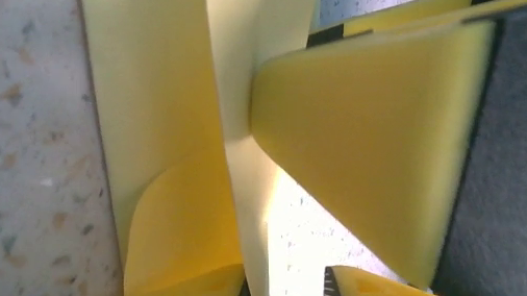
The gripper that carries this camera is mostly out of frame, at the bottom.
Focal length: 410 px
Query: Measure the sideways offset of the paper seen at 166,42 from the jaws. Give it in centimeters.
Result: Left 2.4cm.
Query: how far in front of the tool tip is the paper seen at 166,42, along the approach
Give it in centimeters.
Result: 0.9cm.
